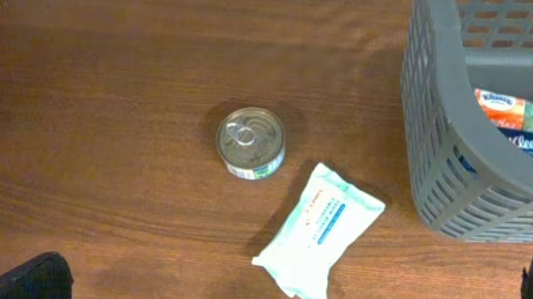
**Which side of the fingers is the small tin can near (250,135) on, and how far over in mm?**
Left by 69 millimetres.

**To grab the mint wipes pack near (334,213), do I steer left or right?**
Right.

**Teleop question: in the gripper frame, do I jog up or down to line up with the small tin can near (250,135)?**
Down.

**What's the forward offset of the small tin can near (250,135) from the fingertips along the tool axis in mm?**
357 millimetres.

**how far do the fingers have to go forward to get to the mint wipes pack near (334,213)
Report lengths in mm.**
292 millimetres.

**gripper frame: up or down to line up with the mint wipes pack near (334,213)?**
Down.

